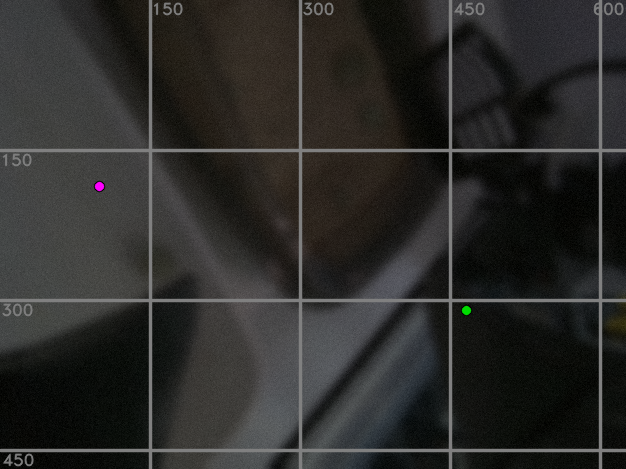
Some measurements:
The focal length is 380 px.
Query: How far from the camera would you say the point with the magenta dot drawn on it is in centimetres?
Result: I'd estimate 28.0cm.
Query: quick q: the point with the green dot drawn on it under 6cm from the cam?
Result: nope
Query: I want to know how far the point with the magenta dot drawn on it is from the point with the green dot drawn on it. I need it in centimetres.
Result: 27.3cm
